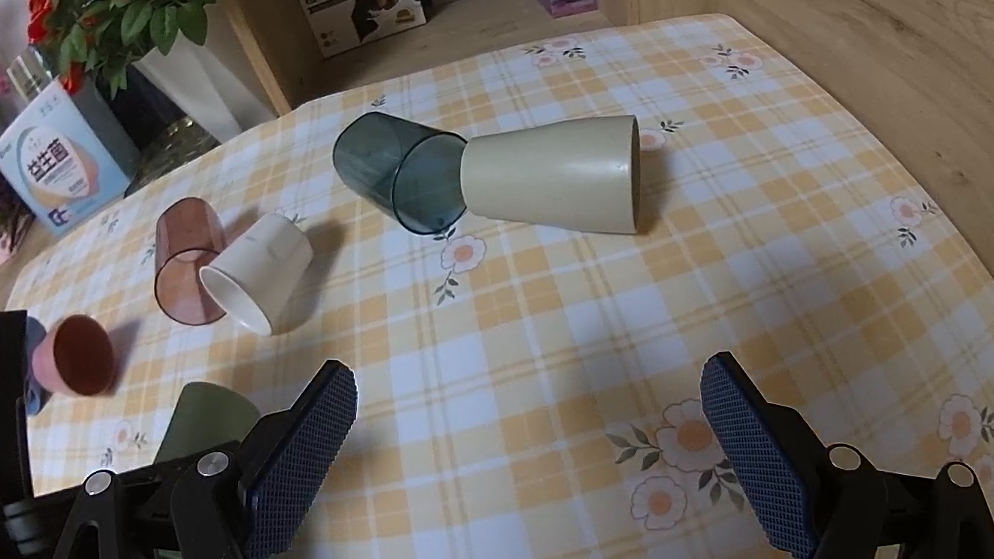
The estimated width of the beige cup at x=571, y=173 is 6.0 cm.
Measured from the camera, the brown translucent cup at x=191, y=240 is 27.0 cm away.
